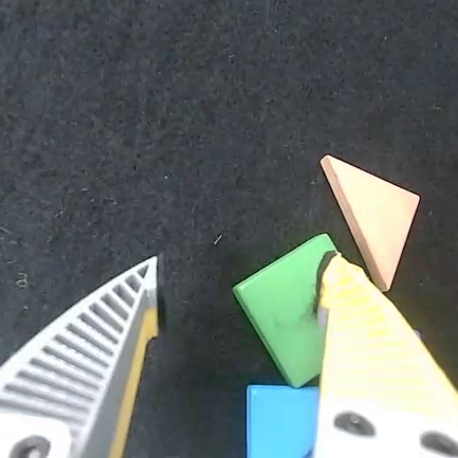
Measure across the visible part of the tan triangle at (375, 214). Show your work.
Physical size ≈ 2.7 cm
Endpoints: (349, 227), (417, 195)
Size in the image = √((417 − 349)² + (227 − 195)²) = 75 px
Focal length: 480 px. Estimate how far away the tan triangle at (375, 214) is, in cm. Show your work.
Depth = focal length × physical size ÷ size in the image = 480 × 2.7 ÷ 75 = 17.3 cm
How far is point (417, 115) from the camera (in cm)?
17.5
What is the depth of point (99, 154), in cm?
16.3
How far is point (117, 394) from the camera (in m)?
0.093
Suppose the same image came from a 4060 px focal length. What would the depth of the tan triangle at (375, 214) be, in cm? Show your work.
Depth = focal length × physical size ÷ size in the image = 4060 × 2.7 ÷ 75 = 146.2 cm
